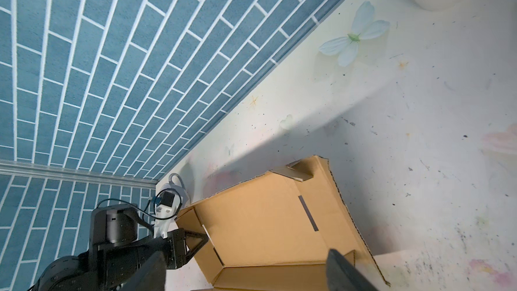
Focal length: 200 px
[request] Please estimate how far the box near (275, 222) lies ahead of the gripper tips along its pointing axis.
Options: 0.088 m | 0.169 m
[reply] 0.169 m
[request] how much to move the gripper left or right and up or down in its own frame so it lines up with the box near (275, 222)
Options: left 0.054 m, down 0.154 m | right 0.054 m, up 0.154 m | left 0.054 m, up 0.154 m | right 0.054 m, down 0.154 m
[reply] right 0.054 m, down 0.154 m
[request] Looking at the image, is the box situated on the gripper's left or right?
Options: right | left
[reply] right
